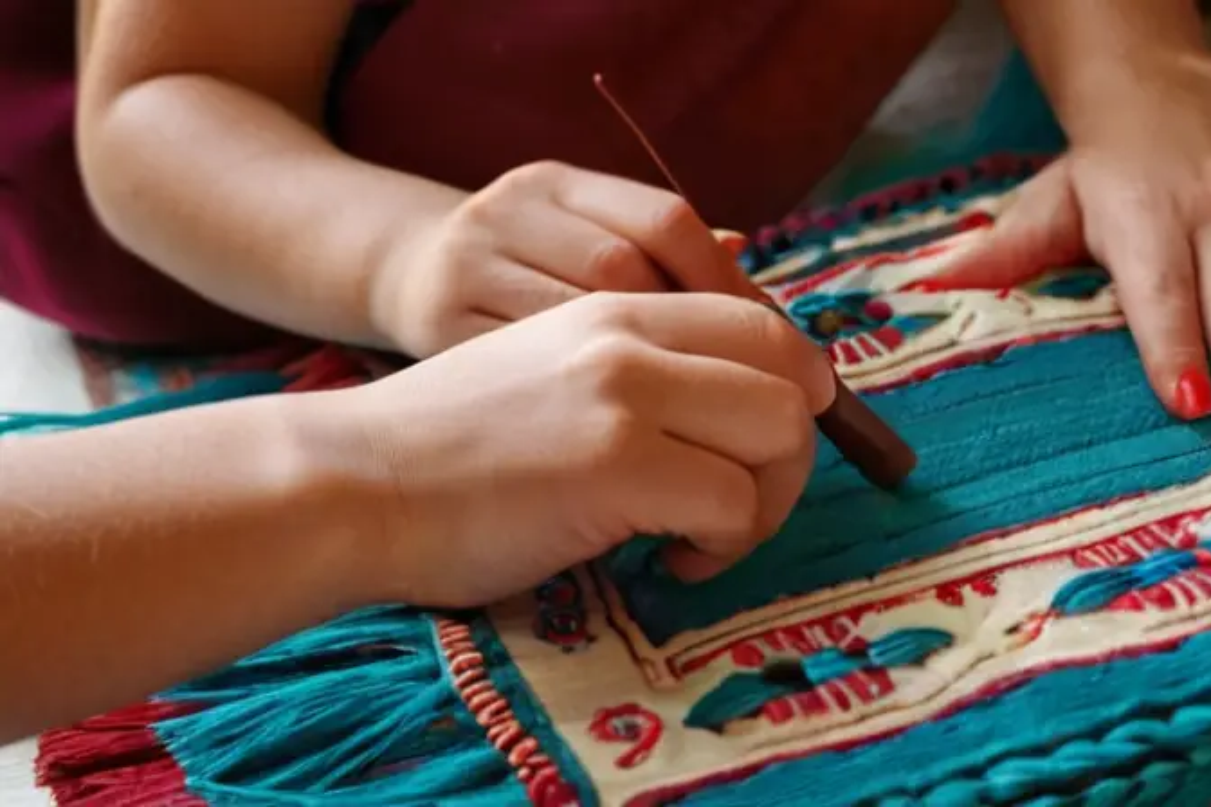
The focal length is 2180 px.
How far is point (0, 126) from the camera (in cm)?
92.8
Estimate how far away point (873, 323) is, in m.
0.862
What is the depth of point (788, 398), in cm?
71.4
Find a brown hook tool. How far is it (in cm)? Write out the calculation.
Position in the image: (847, 406)
Endpoints: (595, 78), (898, 485)
Apparent size = √((898 − 595)² + (485 − 78)²) = 507 px
True size ≈ 18.0 cm
Depth = focal length × true size ÷ apparent size = 2180 × 18.0 ÷ 507 = 77.4 cm
